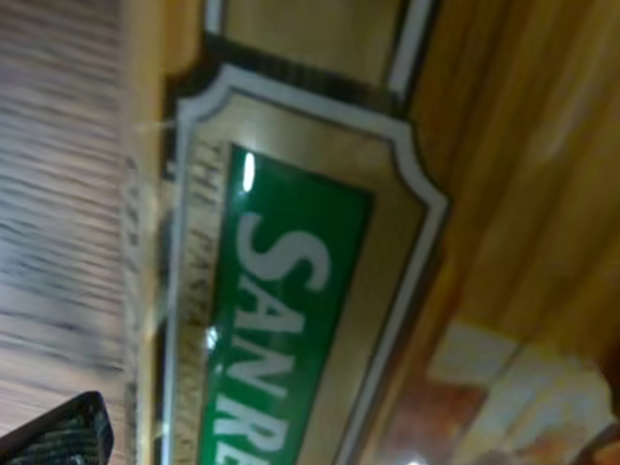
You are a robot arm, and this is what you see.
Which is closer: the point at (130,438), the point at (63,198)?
The point at (63,198)
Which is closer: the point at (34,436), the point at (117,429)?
The point at (34,436)
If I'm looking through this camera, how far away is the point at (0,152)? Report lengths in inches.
3.3 inches
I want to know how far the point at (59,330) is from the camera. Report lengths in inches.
4.0 inches
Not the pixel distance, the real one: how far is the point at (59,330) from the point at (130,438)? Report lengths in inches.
1.3 inches
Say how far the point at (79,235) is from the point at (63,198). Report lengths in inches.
0.3 inches
